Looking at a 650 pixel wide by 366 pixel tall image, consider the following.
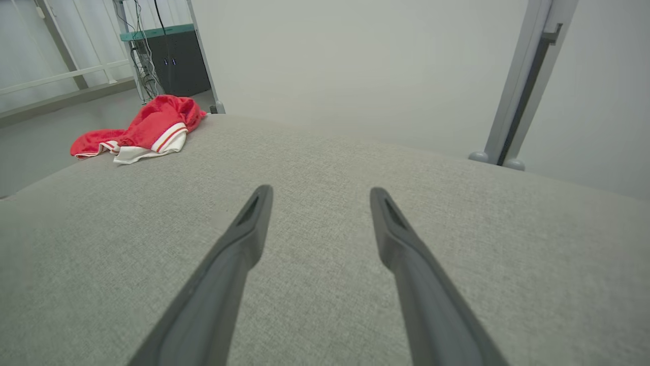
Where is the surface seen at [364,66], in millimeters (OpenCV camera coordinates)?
(100, -282, 619)

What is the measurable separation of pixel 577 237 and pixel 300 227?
0.757 ft

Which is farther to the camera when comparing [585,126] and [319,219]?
[585,126]

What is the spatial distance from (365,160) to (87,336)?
30.0cm

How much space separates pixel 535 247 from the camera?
0.188 meters

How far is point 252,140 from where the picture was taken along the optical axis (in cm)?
40.0

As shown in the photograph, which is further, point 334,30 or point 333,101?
point 333,101

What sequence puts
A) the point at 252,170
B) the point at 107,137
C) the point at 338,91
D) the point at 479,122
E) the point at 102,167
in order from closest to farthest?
the point at 252,170, the point at 102,167, the point at 107,137, the point at 479,122, the point at 338,91

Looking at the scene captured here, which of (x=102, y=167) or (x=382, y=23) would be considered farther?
(x=382, y=23)

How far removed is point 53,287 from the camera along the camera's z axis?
0.185 meters

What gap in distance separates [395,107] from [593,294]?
0.541 m

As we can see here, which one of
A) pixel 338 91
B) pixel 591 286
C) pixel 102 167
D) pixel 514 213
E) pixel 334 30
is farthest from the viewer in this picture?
pixel 338 91

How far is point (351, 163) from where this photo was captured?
317mm

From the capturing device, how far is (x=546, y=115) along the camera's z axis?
467 millimetres

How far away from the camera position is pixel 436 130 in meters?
0.601

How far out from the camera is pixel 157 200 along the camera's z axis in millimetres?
269

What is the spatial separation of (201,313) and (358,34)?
661 millimetres

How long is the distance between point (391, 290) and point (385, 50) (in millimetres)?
561

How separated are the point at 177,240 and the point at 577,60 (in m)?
0.647

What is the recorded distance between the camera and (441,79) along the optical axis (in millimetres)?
539

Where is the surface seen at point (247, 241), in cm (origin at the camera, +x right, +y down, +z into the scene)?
(-2.4, 2.0, 7.9)

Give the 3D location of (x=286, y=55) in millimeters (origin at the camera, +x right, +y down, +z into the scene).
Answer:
(-112, -367, 731)

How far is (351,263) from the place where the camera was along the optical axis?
185 mm
